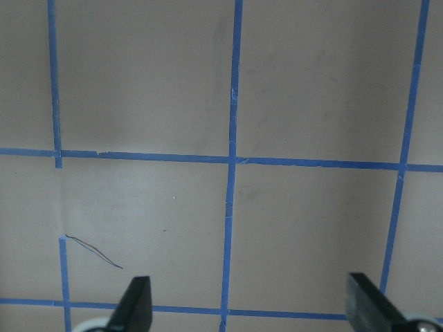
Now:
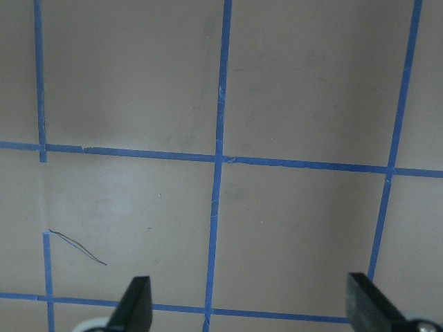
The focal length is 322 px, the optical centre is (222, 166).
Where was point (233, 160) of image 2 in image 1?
[246, 161]
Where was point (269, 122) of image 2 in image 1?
[281, 122]
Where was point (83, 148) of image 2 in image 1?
[98, 153]
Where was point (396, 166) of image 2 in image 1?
[408, 162]
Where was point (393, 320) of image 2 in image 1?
on the gripper
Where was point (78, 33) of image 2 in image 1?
[92, 40]
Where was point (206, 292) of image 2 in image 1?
[222, 293]
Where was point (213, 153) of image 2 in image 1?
[227, 155]
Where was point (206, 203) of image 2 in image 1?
[221, 204]
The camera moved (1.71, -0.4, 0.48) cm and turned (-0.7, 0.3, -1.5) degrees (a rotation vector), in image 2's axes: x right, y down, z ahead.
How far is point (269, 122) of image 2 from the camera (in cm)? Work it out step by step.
Same point in image 1: (281, 122)
Lens distortion: small
Without the rotation = (281, 122) rotated by (0.7, -0.3, 1.5) degrees = (281, 120)
Shift in x = 281 - 269 = 12 px
Pixels from centre = 281 - 222 = 59 px
Depth = (focal length * move right - pixels from centre * move ahead) / shift = (322 * 1.71 - 59 * 0.48) / 12 = (550.62 - 28.32) / 12 = 522.3 / 12 = 43.5 cm
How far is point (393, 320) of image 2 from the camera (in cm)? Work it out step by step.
Same point in image 1: it moves with the camera, so can't triangulate
Depth by eye ~ 10.9 cm
